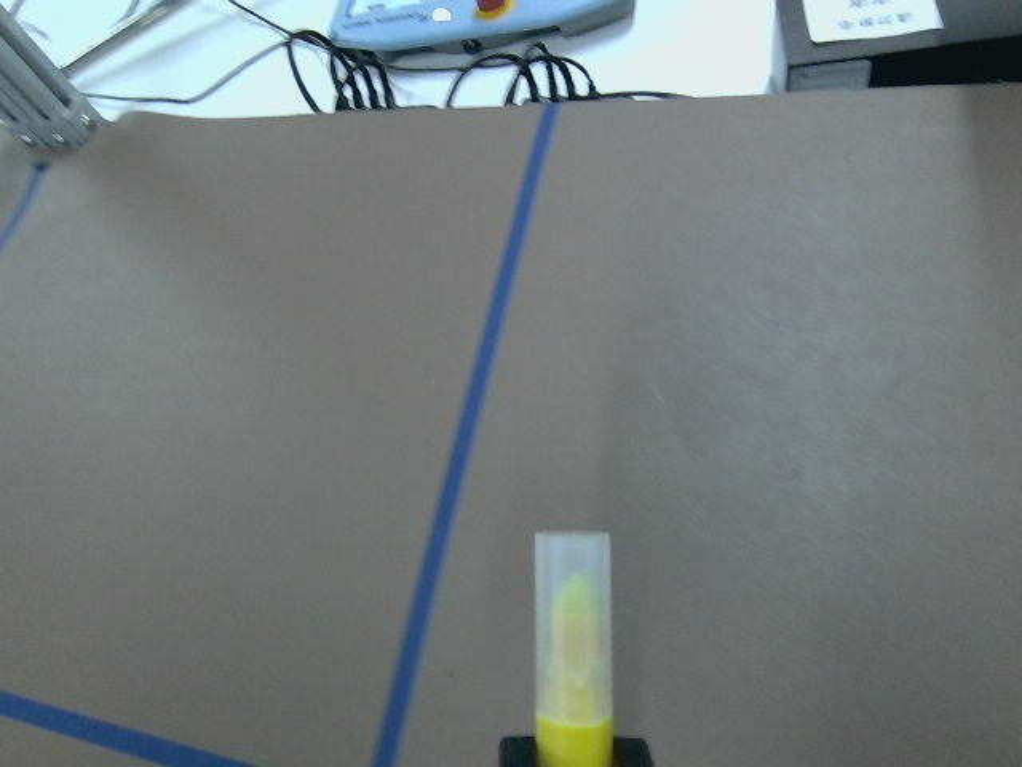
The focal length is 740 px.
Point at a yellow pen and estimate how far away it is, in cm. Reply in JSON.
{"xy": [572, 560], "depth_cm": 15.4}
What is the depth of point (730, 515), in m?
0.317
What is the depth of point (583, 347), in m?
0.377
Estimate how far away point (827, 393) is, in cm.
33.3
